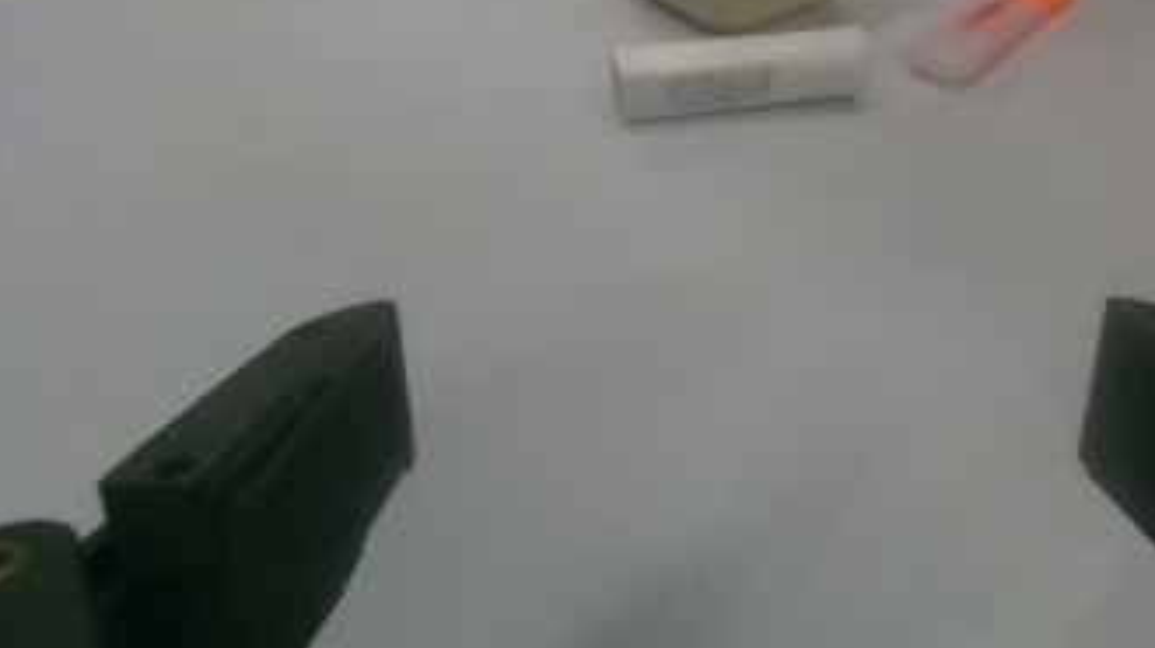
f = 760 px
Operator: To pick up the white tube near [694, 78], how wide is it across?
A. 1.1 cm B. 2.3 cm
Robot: B. 2.3 cm
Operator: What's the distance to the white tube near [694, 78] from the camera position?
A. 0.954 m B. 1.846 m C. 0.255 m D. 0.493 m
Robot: C. 0.255 m
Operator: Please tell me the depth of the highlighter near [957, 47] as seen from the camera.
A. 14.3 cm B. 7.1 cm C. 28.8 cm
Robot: C. 28.8 cm
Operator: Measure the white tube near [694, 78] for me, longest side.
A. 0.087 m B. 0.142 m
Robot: A. 0.087 m
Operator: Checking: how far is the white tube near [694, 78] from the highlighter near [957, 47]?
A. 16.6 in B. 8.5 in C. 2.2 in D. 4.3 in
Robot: D. 4.3 in
